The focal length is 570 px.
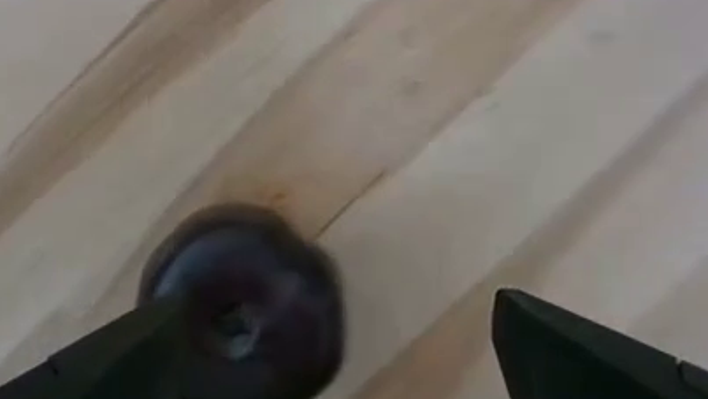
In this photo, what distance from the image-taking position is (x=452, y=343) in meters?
0.19

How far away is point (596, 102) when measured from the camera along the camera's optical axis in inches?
7.21

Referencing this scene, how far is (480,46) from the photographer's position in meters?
0.18

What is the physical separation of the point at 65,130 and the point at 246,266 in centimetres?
7.8

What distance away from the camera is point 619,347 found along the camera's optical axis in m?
0.08

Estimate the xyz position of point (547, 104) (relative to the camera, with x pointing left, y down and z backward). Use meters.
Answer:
(-0.058, -0.029, -0.181)

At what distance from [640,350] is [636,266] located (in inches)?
4.74

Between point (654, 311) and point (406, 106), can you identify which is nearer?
point (406, 106)

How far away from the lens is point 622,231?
191 mm

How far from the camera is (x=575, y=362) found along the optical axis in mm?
84

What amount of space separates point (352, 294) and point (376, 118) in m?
0.06

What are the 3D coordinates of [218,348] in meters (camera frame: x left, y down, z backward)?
(0.031, 0.034, -0.127)

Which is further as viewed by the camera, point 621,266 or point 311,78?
point 621,266

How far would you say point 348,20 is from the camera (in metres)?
0.17

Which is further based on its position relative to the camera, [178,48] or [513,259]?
[513,259]

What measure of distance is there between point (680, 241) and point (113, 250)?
181 millimetres

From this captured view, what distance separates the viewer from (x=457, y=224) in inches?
7.21

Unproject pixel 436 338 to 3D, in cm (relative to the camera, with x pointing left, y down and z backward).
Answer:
(-2.6, 4.5, -18.8)

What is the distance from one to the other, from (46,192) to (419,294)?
120mm

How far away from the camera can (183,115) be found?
0.17m
